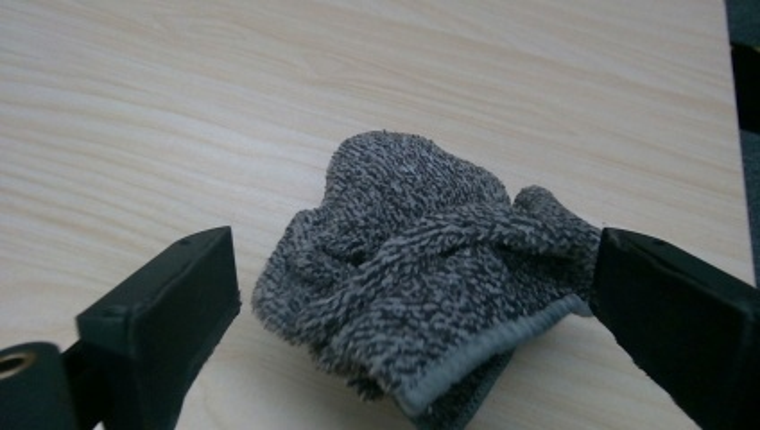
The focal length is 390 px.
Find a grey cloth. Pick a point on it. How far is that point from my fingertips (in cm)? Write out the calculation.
Where the fingertips would meet: pixel (410, 237), depth ≈ 11.2 cm
Grey cloth: pixel (423, 273), depth ≈ 9.6 cm
Ahead = object depth - fingertip depth = 9.6 - 11.2 = -1.6 cm
Right of the fingertips ≈ 0.2 cm
Down from the fingertips ≈ 0.8 cm
Straight-line distance = √(ahead² + right² + down²) = √((-1.6)² + 0.2² + 0.8²) = 1.8 cm
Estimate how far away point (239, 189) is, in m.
0.190
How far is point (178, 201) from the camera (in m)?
0.187
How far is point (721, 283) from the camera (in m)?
0.064
